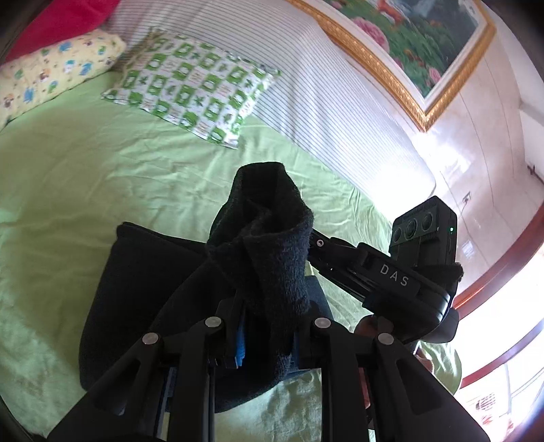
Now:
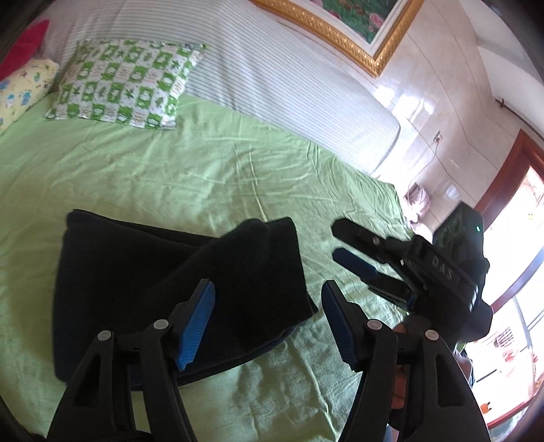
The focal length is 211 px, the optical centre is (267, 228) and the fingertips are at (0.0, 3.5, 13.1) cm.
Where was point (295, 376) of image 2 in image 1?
[315, 404]
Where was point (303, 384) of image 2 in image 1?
[320, 411]
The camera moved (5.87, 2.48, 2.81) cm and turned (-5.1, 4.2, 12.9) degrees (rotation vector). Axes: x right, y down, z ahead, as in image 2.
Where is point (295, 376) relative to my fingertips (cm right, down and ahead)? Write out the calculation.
In image 1: (315, 404)
Lens distortion: too large to triangulate
Depth ≈ 17.7 cm
Right of the camera ≈ 2.9 cm
Down from the camera ≈ 15.3 cm
From the fingertips = (right, down, depth) − fingertips = (2.9, 15.3, 17.7) − (0.0, 3.5, 13.1) = (2.9, 11.8, 4.6) cm
If I closed now, would that point be between the fingertips? no
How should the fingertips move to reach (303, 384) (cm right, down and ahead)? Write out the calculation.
In image 1: (320, 411)
Lens distortion: too large to triangulate
Depth ≈ 17.2 cm
Right of the camera ≈ 3.8 cm
Down from the camera ≈ 16.2 cm
From the fingertips = (right, down, depth) − fingertips = (3.8, 16.2, 17.2) − (0.0, 3.5, 13.1) = (3.8, 12.7, 4.1) cm
If I closed now, would that point be between the fingertips? no
